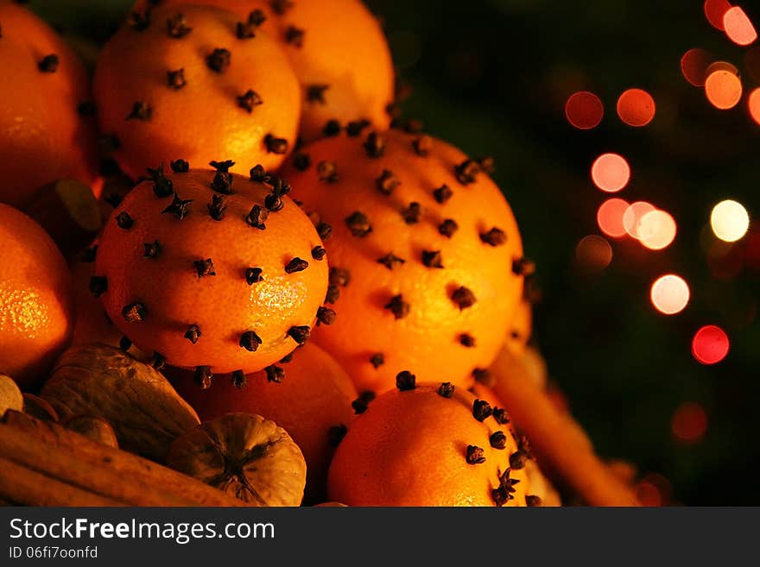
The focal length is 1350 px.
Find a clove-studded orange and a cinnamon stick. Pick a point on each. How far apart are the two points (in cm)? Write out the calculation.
Clove-studded orange: at (410, 255), depth ≈ 34.3 cm
Cinnamon stick: at (556, 435), depth ≈ 39.5 cm
Gap in the image plane ≈ 6.8 cm
Depth gap = 39.5 - 34.3 = 5.2 cm
Distance = √(gap in the image plane² + depth gap²) = √(6.8² + 5.2²) = 8.6 cm
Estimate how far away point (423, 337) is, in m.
0.344
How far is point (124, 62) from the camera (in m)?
0.337
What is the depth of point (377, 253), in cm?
34.1
